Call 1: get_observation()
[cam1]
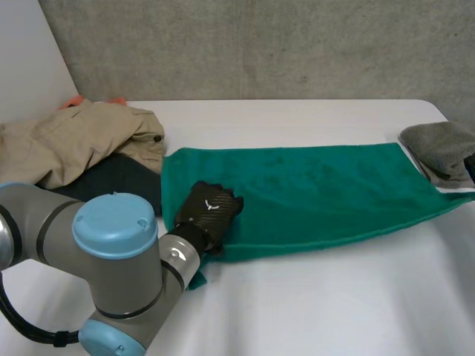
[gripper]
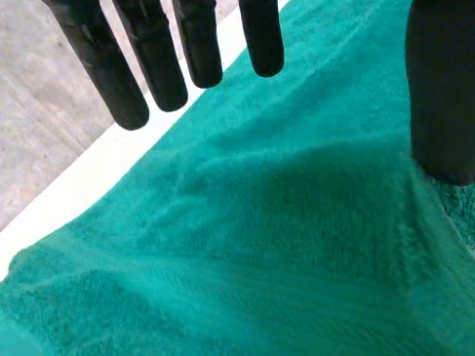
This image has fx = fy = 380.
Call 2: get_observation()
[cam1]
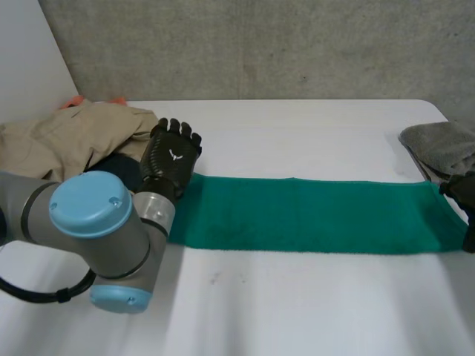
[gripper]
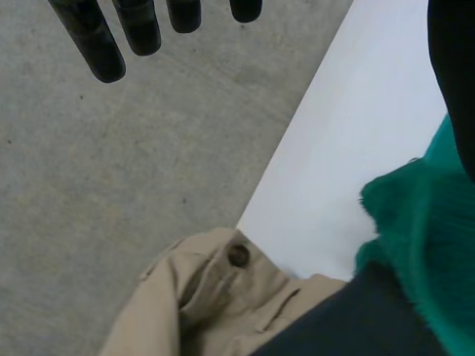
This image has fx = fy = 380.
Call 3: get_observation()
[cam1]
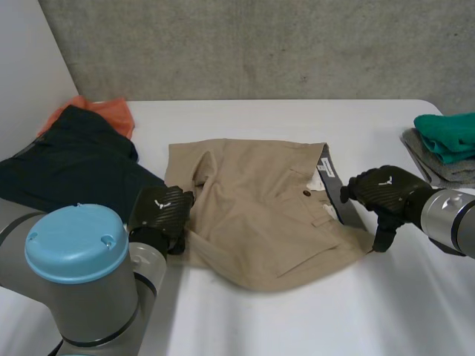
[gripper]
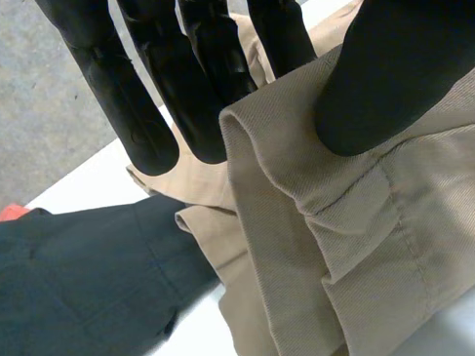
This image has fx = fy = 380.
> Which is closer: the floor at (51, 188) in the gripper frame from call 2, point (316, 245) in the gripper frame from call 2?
point (316, 245) in the gripper frame from call 2
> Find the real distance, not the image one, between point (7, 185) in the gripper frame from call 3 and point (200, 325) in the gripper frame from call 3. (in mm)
around 603 millimeters
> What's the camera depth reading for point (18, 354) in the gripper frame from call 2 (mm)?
around 614 millimeters
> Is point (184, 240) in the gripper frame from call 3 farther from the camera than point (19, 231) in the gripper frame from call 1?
no
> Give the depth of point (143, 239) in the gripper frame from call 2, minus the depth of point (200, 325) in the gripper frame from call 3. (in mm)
422 millimeters
